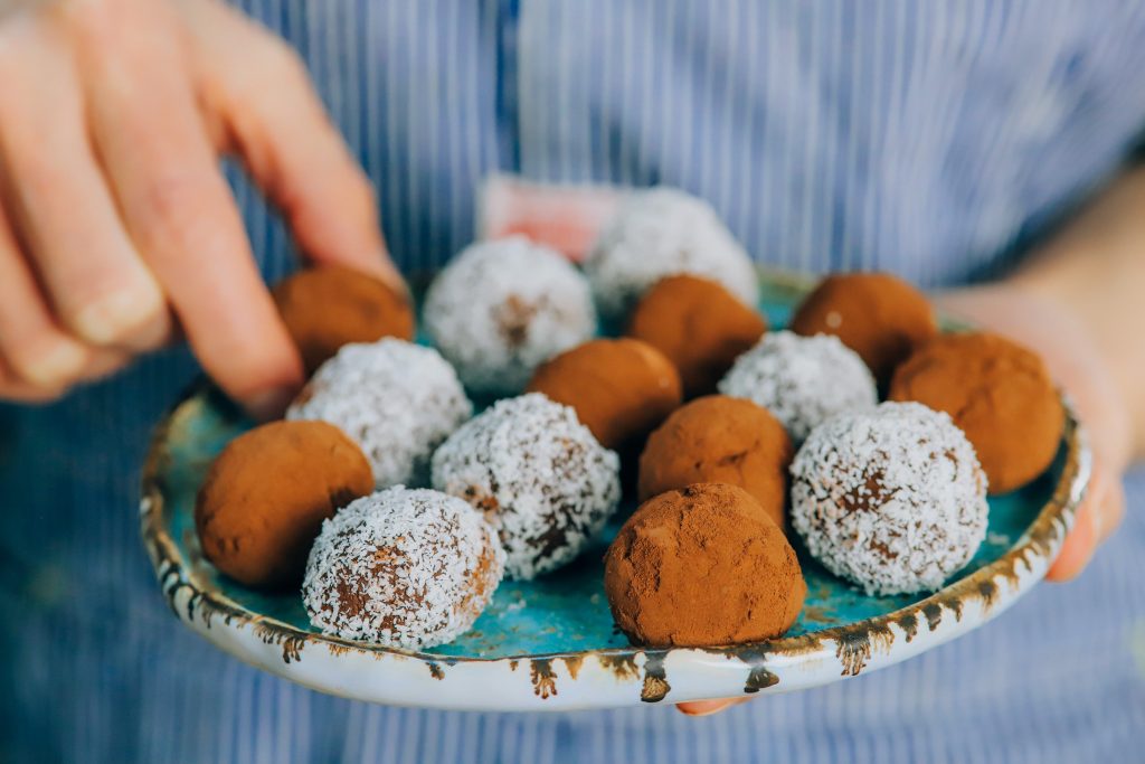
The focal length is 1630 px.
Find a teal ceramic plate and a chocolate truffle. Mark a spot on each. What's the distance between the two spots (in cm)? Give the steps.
Teal ceramic plate: pixel (574, 605), depth ≈ 32.2 cm
Chocolate truffle: pixel (703, 571), depth ≈ 29.9 cm
Offset in the image plane ≈ 2.6 cm
Depth offset = 32.2 − 29.9 = 2.3 cm
Straight-line distance = √(offset in the image plane² + depth offset²) = √(2.6² + 2.3²) = 3.5 cm
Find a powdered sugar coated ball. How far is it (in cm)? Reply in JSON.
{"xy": [403, 568], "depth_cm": 30.4}
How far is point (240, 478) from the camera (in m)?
0.328
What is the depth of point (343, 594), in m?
0.301
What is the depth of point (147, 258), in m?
0.377
